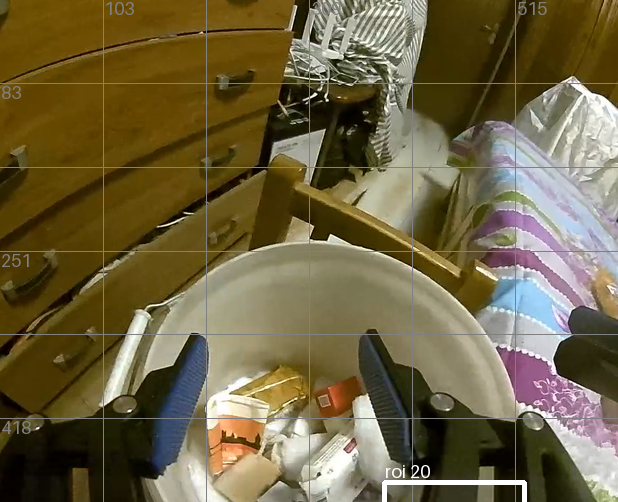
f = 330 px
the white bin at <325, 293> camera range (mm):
268
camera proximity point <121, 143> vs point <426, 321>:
point <426, 321>
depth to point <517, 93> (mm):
1559
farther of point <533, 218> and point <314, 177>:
point <314, 177>
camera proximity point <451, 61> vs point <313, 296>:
point <313, 296>
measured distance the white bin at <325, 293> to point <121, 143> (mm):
361
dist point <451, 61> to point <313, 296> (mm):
2525
